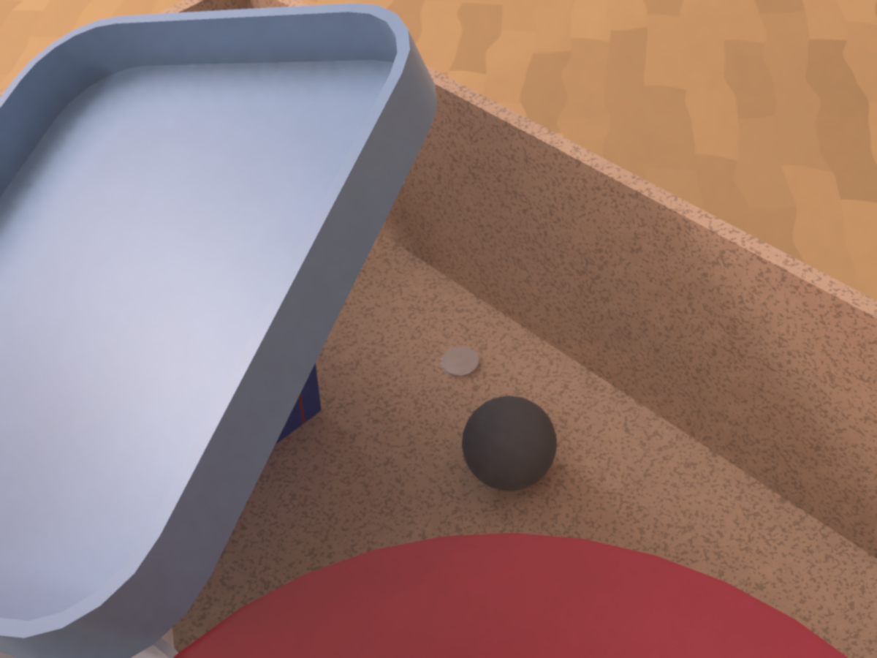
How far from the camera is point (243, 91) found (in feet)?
1.509

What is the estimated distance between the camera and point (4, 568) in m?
0.354

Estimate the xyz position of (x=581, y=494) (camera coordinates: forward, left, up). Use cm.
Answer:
(48.1, -6.0, -7.0)

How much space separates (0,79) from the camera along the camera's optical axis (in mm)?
743

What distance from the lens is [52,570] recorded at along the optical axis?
346mm

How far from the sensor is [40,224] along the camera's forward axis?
0.457m

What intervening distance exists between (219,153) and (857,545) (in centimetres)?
29.6

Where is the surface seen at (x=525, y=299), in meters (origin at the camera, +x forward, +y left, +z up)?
(0.537, -0.041, 0.014)

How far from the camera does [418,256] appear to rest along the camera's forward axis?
1.936ft

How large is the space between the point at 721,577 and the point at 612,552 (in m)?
0.119

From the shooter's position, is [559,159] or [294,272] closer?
[294,272]

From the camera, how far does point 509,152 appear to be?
18.97 inches

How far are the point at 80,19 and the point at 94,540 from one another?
54.4 cm

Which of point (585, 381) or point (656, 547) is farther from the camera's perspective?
point (585, 381)

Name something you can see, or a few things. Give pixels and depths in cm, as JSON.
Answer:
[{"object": "ball", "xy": [509, 443], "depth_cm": 45.8}]

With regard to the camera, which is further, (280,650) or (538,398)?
(538,398)

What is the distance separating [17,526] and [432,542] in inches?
5.21

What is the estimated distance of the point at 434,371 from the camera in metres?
0.535
